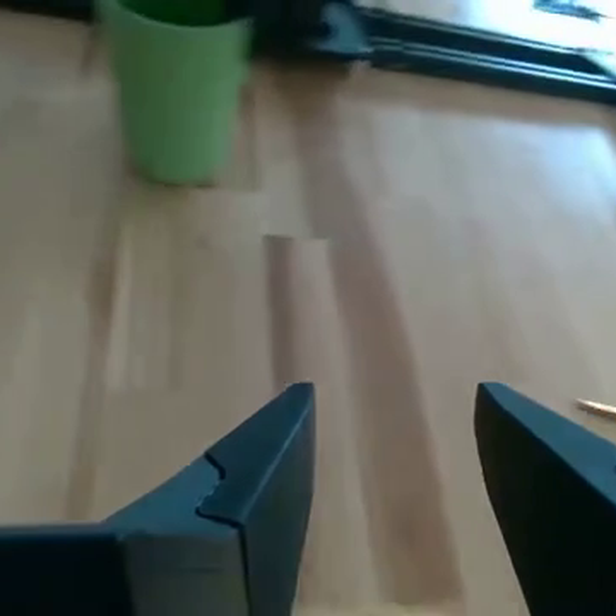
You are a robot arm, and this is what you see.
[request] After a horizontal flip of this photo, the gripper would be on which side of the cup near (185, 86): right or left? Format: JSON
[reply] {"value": "left"}
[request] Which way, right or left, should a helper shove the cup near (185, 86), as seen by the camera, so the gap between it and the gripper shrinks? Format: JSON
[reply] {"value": "right"}
